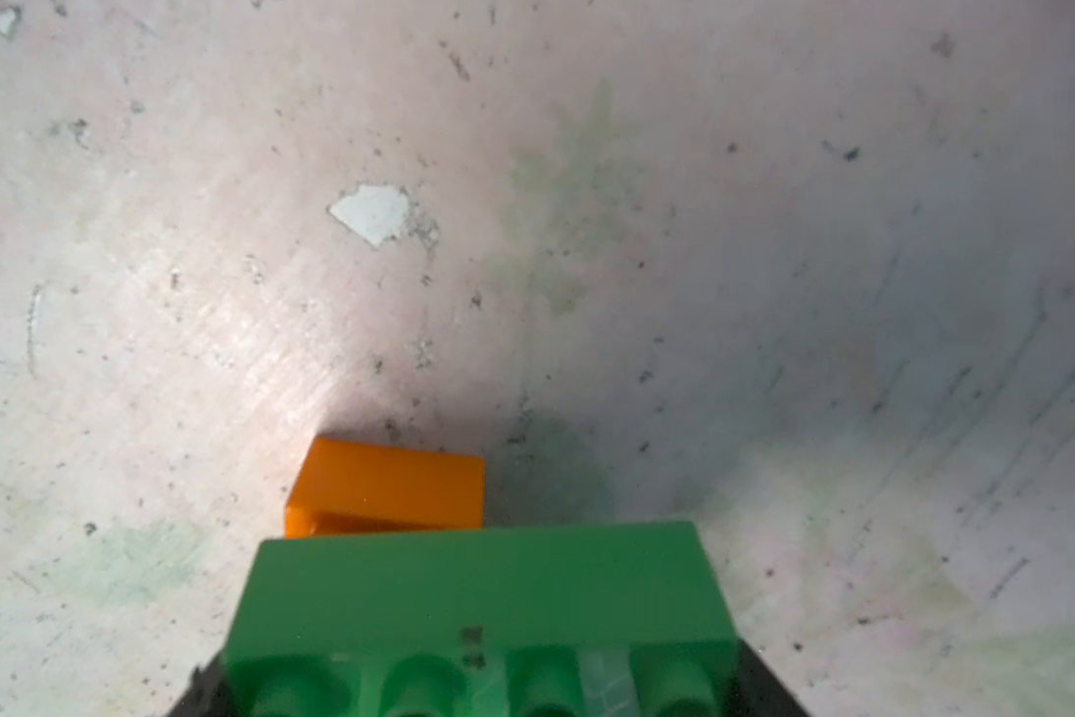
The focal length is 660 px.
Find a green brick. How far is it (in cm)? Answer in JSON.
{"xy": [498, 669], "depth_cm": 8.0}
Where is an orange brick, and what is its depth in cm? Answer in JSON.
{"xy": [367, 488], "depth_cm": 11.3}
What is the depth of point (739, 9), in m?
0.098
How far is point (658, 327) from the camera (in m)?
0.116
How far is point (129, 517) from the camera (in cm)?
13.3
